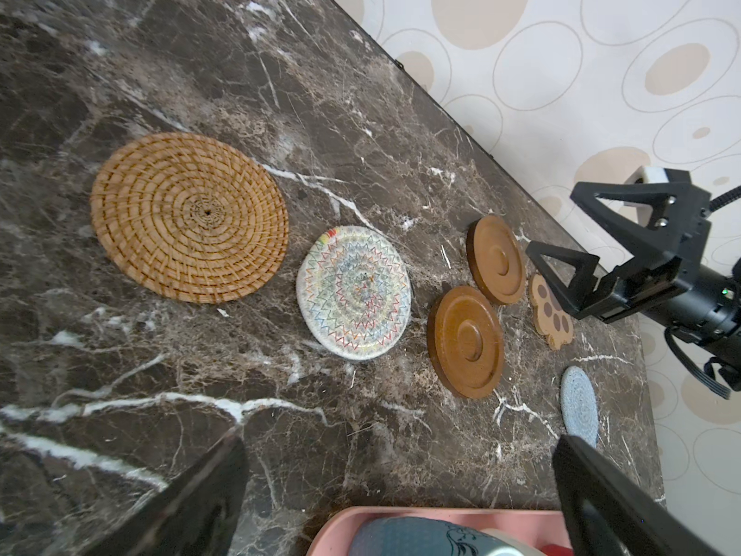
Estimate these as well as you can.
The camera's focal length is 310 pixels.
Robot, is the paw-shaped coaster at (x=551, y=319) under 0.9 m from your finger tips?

Yes

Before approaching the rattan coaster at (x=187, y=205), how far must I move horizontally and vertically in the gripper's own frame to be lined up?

0.132 m to the left / 0.039 m up

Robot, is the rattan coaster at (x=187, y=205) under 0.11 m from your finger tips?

No

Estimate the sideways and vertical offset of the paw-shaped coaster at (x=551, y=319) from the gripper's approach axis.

0.224 m to the right / 0.165 m down

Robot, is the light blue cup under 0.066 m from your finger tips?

No

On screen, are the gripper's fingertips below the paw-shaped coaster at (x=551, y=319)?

Yes

